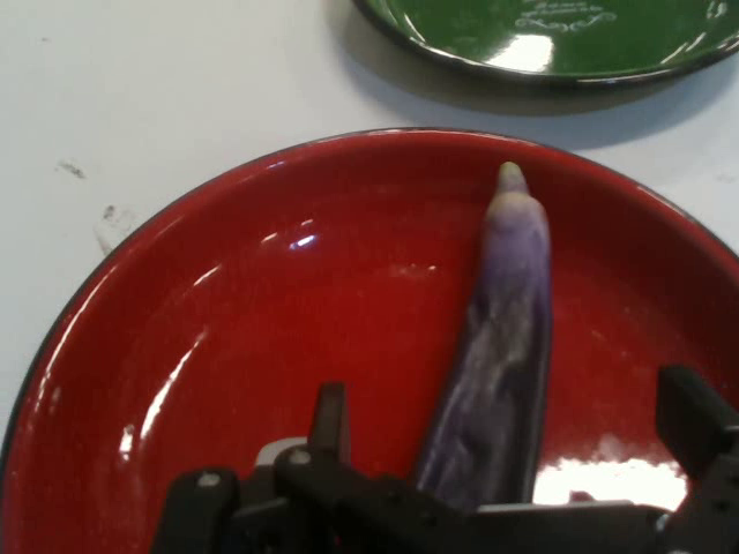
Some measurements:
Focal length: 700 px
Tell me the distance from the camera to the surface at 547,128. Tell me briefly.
About 32.6 centimetres from the camera.

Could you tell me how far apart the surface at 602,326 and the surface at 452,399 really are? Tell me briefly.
Looks like 7.9 centimetres.

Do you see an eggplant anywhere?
yes

